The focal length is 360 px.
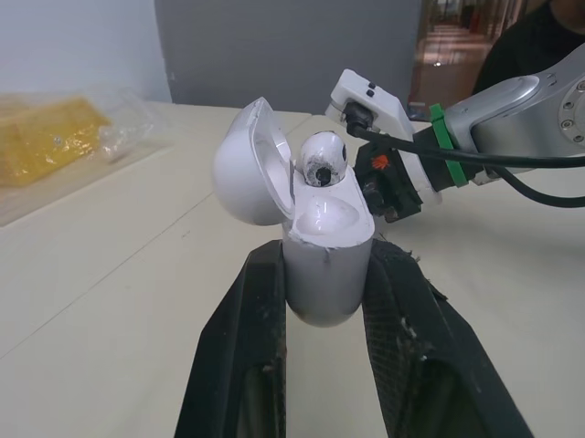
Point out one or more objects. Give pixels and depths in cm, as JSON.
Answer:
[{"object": "case", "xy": [324, 292], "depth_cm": 7.9}]

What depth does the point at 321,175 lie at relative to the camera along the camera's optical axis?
0.088m

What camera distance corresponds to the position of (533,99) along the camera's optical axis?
20.5cm

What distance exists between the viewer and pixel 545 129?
205mm

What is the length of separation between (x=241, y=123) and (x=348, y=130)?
15.6 centimetres

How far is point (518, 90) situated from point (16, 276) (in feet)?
1.230

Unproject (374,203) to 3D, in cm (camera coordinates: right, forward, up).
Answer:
(5.7, 25.1, 1.0)

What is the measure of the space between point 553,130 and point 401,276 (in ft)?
0.634

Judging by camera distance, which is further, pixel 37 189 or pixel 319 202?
pixel 37 189

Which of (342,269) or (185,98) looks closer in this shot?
(342,269)

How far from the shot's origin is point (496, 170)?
226 millimetres

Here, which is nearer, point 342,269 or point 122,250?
point 342,269

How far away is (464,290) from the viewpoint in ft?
0.781

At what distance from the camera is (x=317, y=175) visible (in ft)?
0.288

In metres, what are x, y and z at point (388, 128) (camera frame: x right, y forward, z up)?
(0.063, 0.235, 0.059)

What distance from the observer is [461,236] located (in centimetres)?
28.4

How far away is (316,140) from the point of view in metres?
0.089
